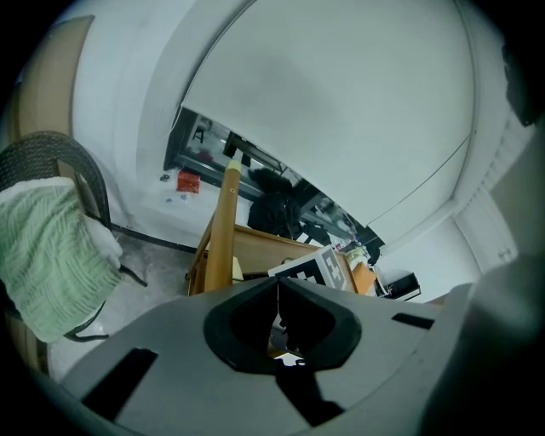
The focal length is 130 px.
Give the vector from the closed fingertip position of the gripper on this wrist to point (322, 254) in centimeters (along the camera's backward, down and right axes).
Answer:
(-3.6, -0.8, 4.9)

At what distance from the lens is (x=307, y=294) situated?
74 mm

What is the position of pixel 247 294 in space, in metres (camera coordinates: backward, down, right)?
(-0.073, 0.049, -0.017)

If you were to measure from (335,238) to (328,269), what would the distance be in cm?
153.5

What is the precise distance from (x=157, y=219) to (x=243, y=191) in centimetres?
51.9

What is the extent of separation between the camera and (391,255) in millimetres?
2212

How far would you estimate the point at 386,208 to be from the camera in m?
1.029

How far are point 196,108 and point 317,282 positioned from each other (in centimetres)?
63.8

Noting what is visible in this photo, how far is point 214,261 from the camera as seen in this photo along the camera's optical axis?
0.430 ft

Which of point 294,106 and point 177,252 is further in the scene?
point 177,252

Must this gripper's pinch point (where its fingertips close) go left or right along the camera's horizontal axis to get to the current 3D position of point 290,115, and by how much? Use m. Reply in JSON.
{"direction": "right", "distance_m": 0.057}

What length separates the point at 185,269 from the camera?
70.2cm

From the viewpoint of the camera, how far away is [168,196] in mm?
505

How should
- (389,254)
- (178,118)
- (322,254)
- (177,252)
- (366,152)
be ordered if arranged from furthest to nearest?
(389,254) → (177,252) → (366,152) → (178,118) → (322,254)

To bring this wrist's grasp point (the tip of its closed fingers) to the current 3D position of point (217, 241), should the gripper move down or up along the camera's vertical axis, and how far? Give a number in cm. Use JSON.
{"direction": "up", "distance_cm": 2.5}

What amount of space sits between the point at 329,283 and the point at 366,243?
235.0cm

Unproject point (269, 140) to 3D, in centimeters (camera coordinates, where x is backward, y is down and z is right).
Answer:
(-50.9, -32.7, -2.2)

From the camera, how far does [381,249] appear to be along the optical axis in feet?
7.479

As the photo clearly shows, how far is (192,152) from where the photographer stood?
0.759 meters

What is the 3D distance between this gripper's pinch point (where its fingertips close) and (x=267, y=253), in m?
0.242

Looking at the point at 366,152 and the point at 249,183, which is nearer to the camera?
the point at 366,152

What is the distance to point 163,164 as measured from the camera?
51.1 centimetres

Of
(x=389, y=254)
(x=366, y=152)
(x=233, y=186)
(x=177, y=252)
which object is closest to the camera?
(x=233, y=186)

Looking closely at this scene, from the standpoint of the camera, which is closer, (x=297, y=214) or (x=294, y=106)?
(x=294, y=106)

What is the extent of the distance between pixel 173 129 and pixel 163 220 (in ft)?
1.326

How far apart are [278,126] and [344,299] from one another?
1.907 ft

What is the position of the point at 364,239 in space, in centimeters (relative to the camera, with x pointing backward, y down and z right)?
(-189.2, 39.1, 151.9)
